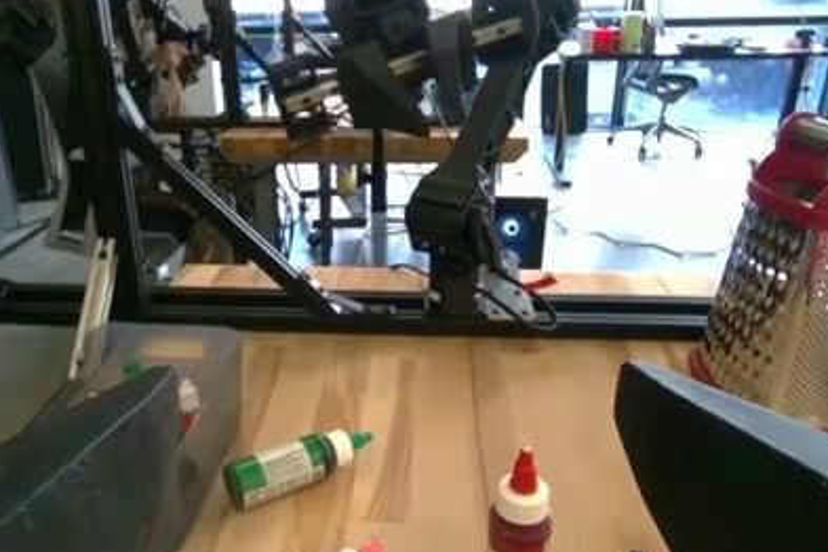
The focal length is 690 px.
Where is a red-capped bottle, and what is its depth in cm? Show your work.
Position in the image: (519, 513)
Endpoints: (490, 539), (546, 543)
Size in pixels = sqrt((546 - 490)^2 + (543 - 539)^2) = 56 px
Physical size ≈ 3.0 cm
Distance = focal length * physical size / size in pixels = 690 * 3.0 / 56 = 37.0 cm
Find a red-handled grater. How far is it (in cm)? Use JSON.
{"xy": [786, 352], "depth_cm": 54.1}
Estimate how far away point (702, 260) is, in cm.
291.1
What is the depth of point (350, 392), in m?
0.641
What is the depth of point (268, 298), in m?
0.796
